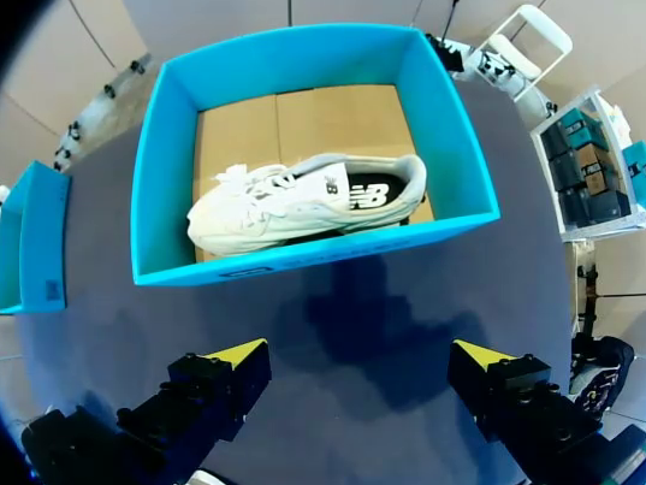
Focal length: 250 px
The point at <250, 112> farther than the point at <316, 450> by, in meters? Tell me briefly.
Close to 0.075 meters.

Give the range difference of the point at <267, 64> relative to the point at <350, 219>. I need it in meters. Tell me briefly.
It's 0.058 meters farther away.

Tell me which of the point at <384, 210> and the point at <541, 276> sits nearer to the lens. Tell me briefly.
That's the point at <384, 210>.

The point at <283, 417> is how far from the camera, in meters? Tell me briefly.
About 0.305 meters.

